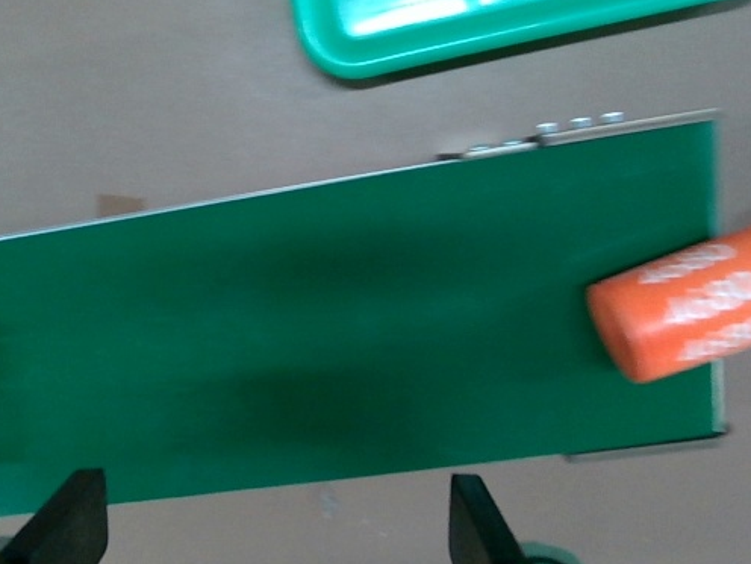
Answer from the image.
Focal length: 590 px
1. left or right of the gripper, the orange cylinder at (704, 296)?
Right
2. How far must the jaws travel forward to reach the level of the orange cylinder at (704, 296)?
About 8.6 cm
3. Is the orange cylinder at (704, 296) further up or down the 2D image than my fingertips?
Up
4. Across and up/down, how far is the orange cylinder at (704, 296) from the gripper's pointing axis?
17.4 cm right, then 4.1 cm up
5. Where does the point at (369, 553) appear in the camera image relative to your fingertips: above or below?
Below
